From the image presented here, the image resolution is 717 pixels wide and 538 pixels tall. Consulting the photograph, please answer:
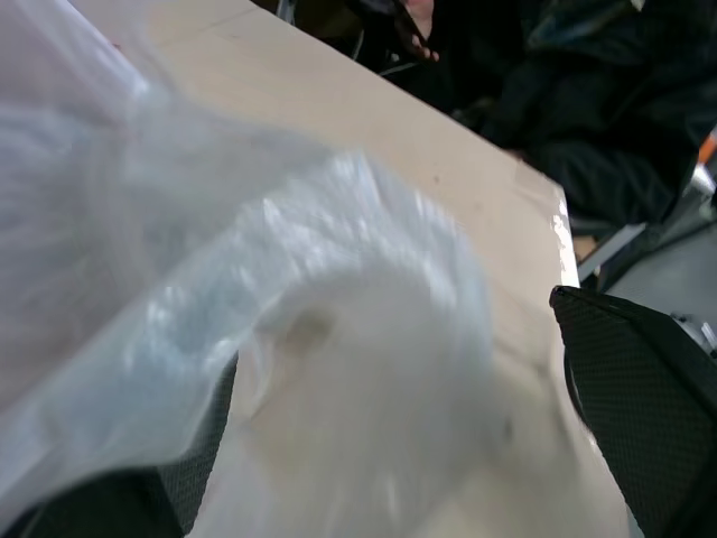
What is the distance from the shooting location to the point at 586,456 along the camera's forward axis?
252 mm

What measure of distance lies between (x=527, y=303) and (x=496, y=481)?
0.506 ft

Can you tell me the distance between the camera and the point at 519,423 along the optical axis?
246 mm

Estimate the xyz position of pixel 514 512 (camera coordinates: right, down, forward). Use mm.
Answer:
(73, 115, 205)

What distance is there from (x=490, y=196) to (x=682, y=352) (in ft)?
1.289

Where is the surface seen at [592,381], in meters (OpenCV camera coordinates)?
(0.045, 0.022, 0.084)

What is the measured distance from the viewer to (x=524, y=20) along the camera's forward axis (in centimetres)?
80.1

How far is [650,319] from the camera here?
0.246 feet

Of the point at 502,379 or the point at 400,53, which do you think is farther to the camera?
the point at 400,53

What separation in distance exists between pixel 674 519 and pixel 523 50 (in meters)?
0.920

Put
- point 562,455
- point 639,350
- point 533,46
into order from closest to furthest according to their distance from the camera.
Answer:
point 639,350
point 562,455
point 533,46

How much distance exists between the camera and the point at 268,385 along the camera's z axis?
0.193 m

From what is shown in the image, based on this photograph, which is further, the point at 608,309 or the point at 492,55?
the point at 492,55

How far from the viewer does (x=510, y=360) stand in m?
0.278

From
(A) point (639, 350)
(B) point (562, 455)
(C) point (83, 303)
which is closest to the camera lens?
(A) point (639, 350)

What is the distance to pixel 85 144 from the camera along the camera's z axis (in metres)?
0.226

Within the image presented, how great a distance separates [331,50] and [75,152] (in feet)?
1.229

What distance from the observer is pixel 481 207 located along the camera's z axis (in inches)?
16.37

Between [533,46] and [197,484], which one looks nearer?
[197,484]

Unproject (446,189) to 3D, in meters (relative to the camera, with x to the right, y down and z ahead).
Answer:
(0.081, -0.072, 0.410)

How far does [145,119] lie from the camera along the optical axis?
25.0cm

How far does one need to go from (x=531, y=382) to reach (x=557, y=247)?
0.658 ft

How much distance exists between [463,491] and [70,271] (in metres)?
0.196
